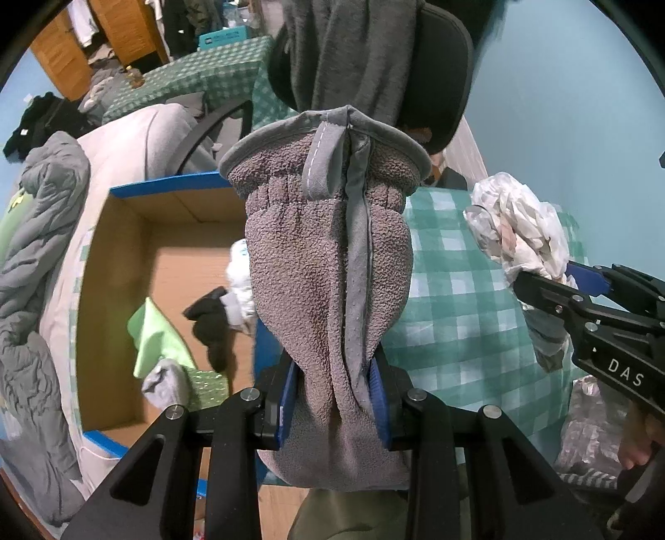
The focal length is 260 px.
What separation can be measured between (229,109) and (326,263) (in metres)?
0.604

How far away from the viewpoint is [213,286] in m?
0.297

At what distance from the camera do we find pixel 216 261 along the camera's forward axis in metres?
0.304

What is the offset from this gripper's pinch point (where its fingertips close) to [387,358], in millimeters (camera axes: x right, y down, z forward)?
(65, 56, 152)

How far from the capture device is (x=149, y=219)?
0.966 ft

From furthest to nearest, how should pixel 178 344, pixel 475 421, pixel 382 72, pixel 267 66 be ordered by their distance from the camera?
pixel 267 66 → pixel 382 72 → pixel 178 344 → pixel 475 421

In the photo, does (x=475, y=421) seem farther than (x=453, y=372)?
No

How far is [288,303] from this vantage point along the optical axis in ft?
0.308

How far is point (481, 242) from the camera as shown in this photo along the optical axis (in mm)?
112

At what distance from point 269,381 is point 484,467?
3.17 inches

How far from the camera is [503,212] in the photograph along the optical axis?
114mm

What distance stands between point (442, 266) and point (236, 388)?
297 mm

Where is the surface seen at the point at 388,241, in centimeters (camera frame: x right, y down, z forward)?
(2.2, -1.5, 9.4)

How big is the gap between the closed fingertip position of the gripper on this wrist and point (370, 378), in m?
0.038

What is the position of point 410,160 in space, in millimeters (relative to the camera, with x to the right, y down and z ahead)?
(32, -49, 92)

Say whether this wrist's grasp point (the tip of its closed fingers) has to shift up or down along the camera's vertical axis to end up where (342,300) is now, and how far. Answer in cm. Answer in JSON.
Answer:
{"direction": "up", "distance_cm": 2.7}

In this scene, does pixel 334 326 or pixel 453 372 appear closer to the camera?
pixel 334 326

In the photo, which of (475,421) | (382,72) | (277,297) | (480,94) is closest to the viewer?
(475,421)

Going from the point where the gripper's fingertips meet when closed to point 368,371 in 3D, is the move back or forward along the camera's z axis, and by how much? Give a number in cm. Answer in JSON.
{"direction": "back", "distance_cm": 3.1}

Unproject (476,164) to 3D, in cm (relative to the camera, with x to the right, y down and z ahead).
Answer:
(51.9, -41.6, 74.3)

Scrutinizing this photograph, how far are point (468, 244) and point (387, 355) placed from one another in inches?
7.41

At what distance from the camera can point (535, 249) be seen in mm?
111

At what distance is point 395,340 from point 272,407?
0.772ft

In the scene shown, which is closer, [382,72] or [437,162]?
[382,72]

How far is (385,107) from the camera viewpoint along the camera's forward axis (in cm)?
44.1

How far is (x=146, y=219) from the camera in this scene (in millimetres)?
295

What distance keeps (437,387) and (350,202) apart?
0.273 meters
